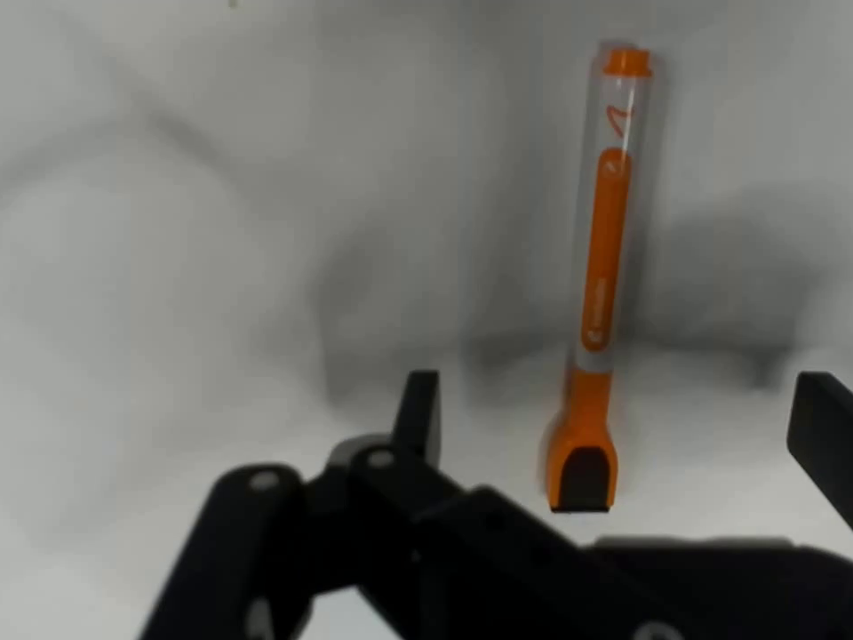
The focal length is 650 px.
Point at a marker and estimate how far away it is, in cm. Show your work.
Pixel: (582, 452)
Endpoints: (578, 510), (618, 48)
Size in the image = sqrt((618 - 578)^2 + (510 - 48)^2) = 464 px
Actual size: about 11.9 cm
Distance = focal length * actual size / size in the image = 650 * 11.9 / 464 = 16.7 cm
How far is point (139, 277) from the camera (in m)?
0.156
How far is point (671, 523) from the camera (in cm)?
19.9
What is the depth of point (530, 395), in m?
0.176
